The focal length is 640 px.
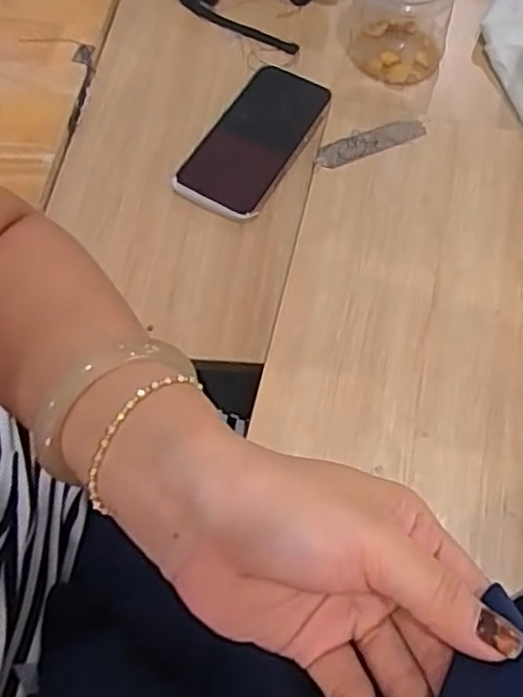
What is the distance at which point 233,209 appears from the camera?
54.6 cm

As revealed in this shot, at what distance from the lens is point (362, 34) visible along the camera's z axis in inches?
24.05

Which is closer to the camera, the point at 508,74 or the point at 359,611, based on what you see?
the point at 359,611

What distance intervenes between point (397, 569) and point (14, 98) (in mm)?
534

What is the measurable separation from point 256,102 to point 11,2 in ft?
0.850

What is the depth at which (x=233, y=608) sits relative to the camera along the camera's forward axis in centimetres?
25.8

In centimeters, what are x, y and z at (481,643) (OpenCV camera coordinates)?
(7.8, 9.9, 23.1)

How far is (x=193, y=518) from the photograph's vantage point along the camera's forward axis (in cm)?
25.2

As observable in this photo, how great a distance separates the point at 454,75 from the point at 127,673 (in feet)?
1.867

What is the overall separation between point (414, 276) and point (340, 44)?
29.3cm

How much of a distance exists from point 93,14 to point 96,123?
12.9 cm

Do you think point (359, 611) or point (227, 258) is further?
point (227, 258)

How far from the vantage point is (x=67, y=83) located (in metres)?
0.602

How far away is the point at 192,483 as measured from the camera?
253 millimetres

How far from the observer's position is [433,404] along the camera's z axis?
17.58 inches

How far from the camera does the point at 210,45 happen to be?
2.005 feet

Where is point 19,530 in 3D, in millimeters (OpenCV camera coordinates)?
(-134, 100, 453)

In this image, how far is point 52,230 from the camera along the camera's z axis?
385 mm

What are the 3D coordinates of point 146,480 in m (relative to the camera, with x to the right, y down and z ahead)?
(-0.038, 0.045, 0.265)

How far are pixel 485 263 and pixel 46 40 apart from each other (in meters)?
0.459
